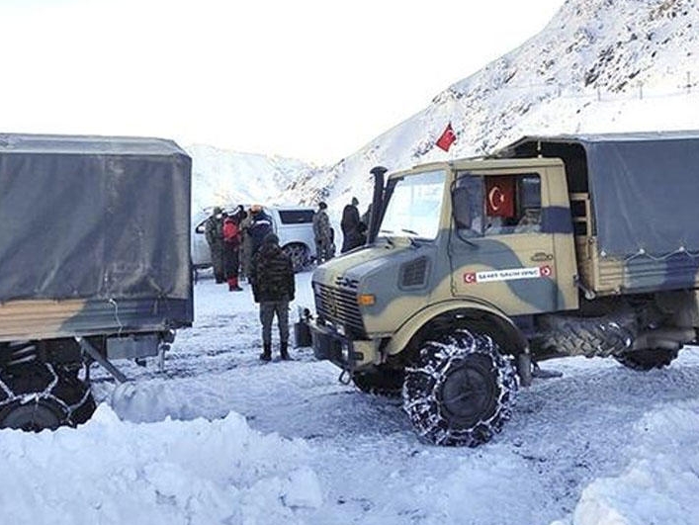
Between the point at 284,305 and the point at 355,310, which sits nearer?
the point at 355,310

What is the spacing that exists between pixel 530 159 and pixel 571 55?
6608 cm

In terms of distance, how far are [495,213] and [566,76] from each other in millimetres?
61364

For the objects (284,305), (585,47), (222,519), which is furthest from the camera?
(585,47)

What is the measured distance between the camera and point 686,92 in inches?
1379

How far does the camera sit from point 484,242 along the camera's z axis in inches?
274

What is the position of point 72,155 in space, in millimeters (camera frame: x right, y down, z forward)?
(-2278, -879, 6721)

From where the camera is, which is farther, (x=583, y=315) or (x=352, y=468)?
(x=583, y=315)

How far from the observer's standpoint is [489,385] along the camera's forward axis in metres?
6.73

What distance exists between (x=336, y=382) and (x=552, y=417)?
2.57 metres

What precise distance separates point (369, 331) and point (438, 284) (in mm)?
709

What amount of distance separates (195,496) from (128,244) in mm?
2690

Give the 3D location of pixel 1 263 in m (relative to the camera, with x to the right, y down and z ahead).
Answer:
(-2.74, 0.01, 6.42)

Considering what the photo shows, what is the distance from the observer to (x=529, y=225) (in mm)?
7162

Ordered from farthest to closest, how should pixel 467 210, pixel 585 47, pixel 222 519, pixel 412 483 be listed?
pixel 585 47 > pixel 467 210 > pixel 412 483 > pixel 222 519

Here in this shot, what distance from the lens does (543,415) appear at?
7558 millimetres

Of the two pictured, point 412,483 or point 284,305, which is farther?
point 284,305

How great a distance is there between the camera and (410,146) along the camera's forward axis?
69372 mm

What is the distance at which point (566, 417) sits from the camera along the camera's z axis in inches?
293

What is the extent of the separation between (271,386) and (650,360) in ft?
14.0

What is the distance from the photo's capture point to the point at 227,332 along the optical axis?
12424 millimetres

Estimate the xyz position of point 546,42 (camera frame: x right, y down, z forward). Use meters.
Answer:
(18.54, -20.77, 76.69)

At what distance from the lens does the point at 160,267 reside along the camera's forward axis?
6941 millimetres
